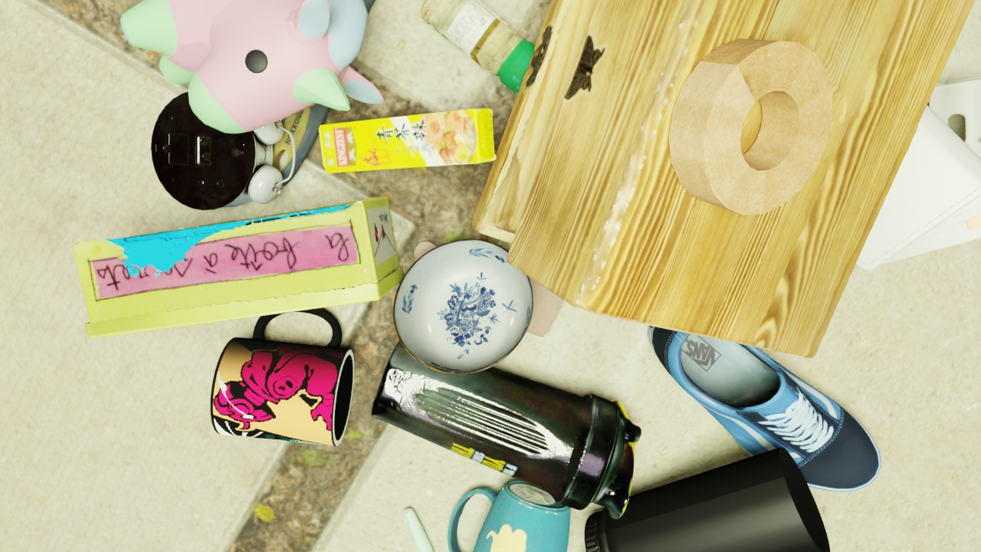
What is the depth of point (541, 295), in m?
0.606
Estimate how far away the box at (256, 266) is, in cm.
55.7
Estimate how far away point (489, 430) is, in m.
0.547
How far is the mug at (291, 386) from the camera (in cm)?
59.9
